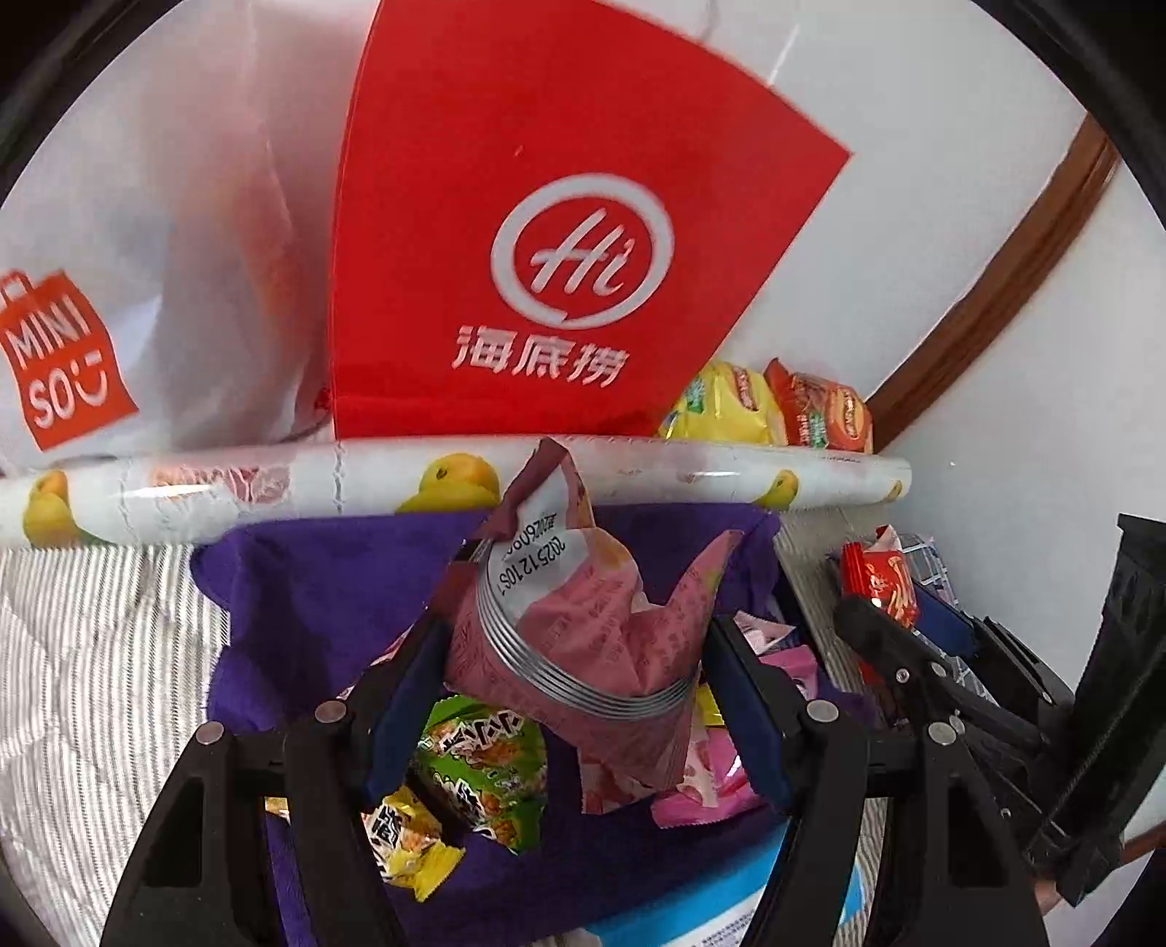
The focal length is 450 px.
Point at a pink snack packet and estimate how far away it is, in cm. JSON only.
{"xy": [560, 636], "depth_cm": 8.3}
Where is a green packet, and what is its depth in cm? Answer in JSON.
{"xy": [479, 754], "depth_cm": 15.9}
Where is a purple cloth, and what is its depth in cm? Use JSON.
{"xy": [318, 596], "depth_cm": 19.3}
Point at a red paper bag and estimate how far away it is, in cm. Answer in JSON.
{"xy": [568, 195], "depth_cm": 15.2}
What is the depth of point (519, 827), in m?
0.157
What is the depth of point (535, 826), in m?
0.159
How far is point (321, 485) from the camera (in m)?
0.183
